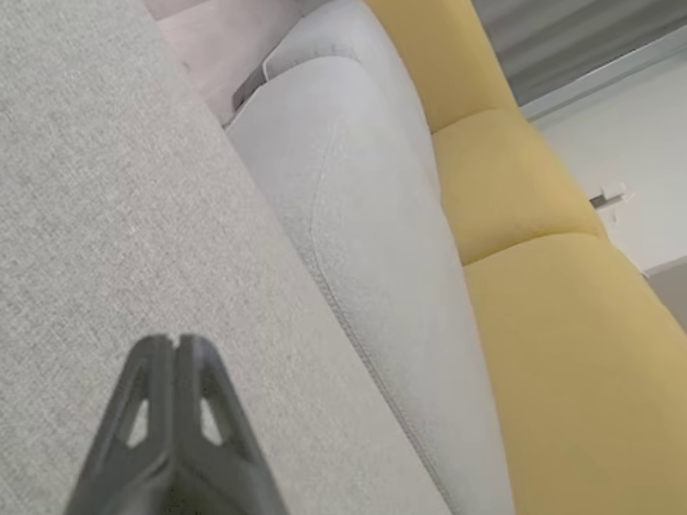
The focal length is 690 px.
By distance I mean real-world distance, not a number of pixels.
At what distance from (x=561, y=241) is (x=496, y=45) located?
7.302 ft

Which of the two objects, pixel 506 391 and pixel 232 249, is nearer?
pixel 232 249

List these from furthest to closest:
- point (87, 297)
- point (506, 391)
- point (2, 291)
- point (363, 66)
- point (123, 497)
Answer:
point (363, 66), point (506, 391), point (87, 297), point (2, 291), point (123, 497)

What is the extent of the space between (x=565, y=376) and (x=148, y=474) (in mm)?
1291

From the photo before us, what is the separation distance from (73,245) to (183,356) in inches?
4.98

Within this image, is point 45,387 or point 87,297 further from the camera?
point 87,297

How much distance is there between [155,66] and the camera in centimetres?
34.2

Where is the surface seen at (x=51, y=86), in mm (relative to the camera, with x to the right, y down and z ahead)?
(-102, -62, 232)

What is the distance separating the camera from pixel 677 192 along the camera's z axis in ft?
7.72

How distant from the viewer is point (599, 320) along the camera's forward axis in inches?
55.43

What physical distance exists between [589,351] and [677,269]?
2.661ft

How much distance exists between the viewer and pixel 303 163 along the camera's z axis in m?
0.85

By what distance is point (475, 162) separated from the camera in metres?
2.41

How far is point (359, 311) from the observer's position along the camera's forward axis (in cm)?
68.3

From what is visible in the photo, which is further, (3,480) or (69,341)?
(69,341)

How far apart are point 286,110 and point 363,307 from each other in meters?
0.56

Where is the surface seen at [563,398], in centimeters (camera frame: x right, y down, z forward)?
(35.2, 23.6, 123.4)

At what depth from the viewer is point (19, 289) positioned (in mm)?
173

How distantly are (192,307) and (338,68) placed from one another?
127.3cm

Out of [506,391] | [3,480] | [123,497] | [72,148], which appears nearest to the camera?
[123,497]

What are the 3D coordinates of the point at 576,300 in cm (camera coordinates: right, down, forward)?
(44.3, 8.8, 149.2)

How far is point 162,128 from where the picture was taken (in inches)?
12.16

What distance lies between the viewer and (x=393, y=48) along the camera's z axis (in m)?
2.76
